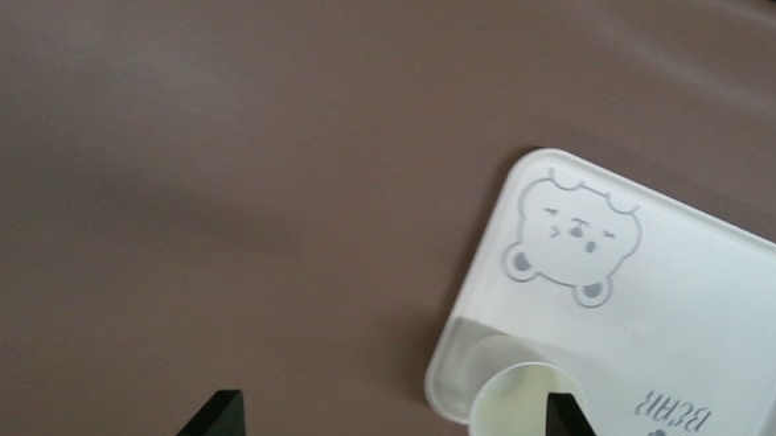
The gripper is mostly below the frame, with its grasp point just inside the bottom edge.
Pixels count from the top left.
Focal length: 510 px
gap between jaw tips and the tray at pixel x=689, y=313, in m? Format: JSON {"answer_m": 0.33}
